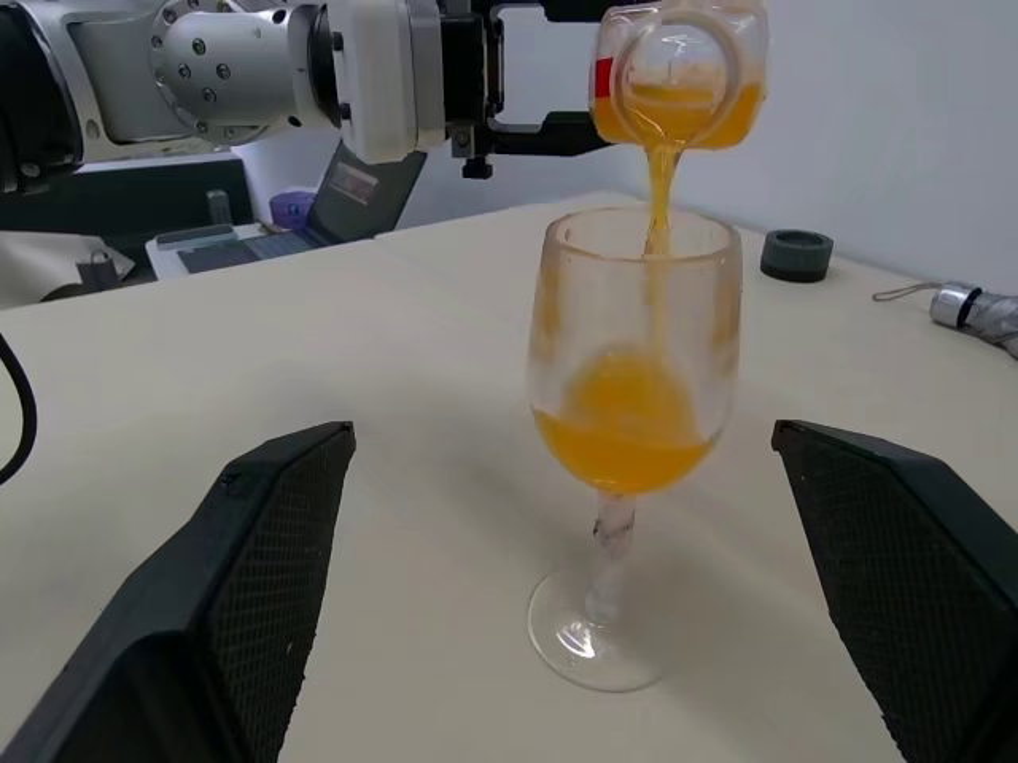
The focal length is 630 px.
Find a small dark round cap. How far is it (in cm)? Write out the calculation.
Location: (794, 251)
Endpoints: (763, 250), (829, 261)
Size in pixels = sqrt((829 - 763)^2 + (261 - 250)^2) = 67 px
Physical size ≈ 6.3 cm
Distance from the camera = focal length * physical size / size in pixels = 630 * 6.3 / 67 = 59.2 cm
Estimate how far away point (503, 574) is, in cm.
29.8
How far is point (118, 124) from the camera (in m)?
0.265
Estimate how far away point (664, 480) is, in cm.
20.9
